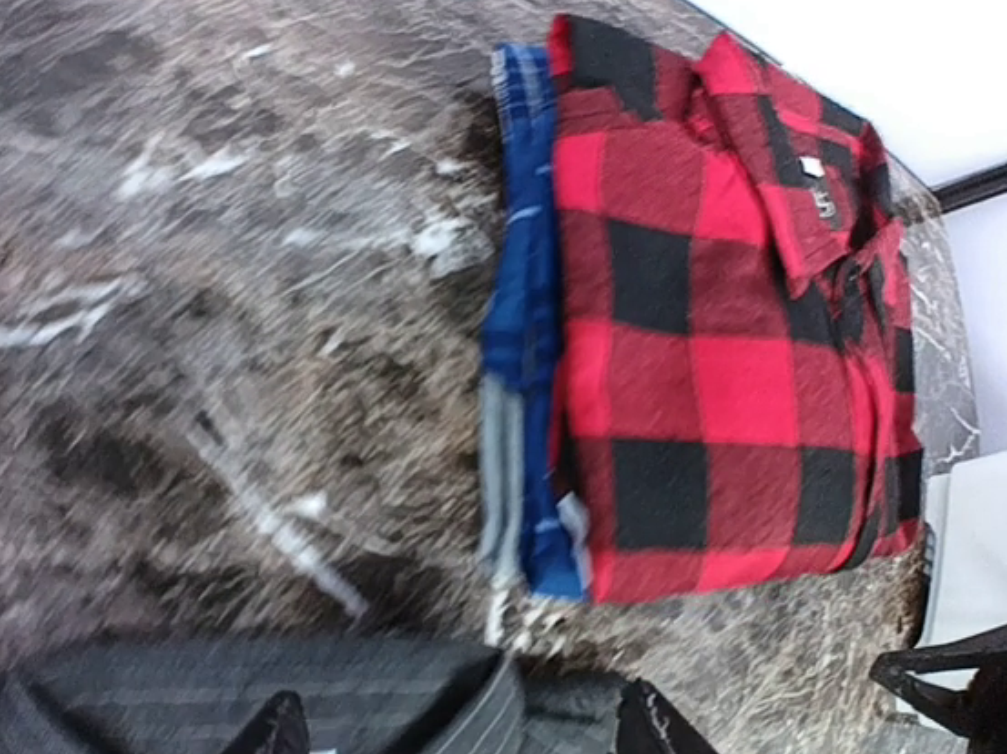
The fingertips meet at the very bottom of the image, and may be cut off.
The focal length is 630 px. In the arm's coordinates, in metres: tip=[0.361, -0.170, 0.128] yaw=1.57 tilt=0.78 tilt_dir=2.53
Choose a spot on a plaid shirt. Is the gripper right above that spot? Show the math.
Plaid shirt: at (740, 385)
Spot straight below the gripper: (292, 614)
Offset right in the picture ≈ 0.131 m
Offset up in the picture ≈ 0.073 m
Picture right, in the arm's axes = (cos(yaw), sin(yaw)) = (cos(1.57), sin(1.57)) = (0.001, 1.000)
Picture up, in the arm's axes = (-sin(yaw), cos(yaw)) = (-1.000, 0.001)
Move = offset right × picture right + offset up × picture up = 0.131 × (0.001, 1.000) + 0.073 × (-1.000, 0.001) = (-0.073, 0.131) m
Target = tip + move = (0.361, -0.170) + (-0.073, 0.131) = (0.288, -0.039) m
Distance to move = √((-0.073)² + 0.131²) = 0.150 m
Lined up (within 0.02 m)? 0.150 ≥ 0.02, so no
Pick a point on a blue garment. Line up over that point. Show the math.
Blue garment: at (525, 315)
Spot straight below the gripper: (292, 614)
Offset right in the picture ≈ 0.071 m
Offset up in the picture ≈ 0.100 m
Picture right, in the arm's axes = (cos(yaw), sin(yaw)) = (cos(1.57), sin(1.57)) = (0.001, 1.000)
Picture up, in the arm's axes = (-sin(yaw), cos(yaw)) = (-1.000, 0.001)
Move = offset right × picture right + offset up × picture up = 0.071 × (0.001, 1.000) + 0.100 × (-1.000, 0.001) = (-0.100, 0.071) m
Target = tip + move = (0.361, -0.170) + (-0.100, 0.071) = (0.261, -0.099) m
Distance to move = √((-0.100)² + 0.071²) = 0.123 m
Lined up before moving (within 0.02 m)? 0.123 ≥ 0.02, so no
